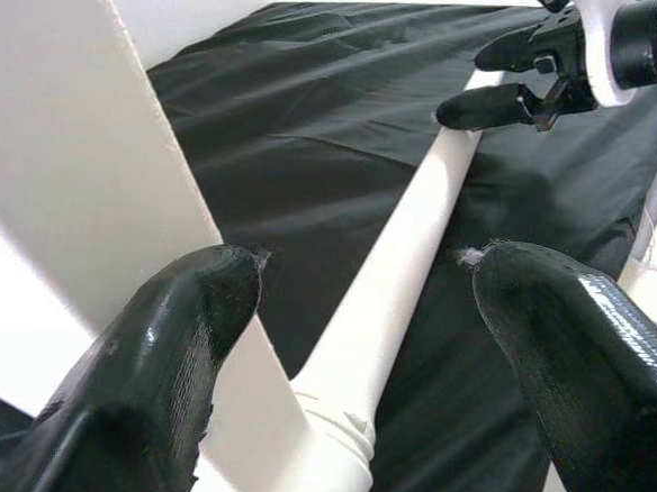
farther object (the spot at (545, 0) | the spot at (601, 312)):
the spot at (545, 0)
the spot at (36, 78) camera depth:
2.6 inches
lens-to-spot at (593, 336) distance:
2.5 inches
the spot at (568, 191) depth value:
13.5 inches
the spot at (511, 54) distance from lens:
12.6 inches
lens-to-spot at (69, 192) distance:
2.8 inches
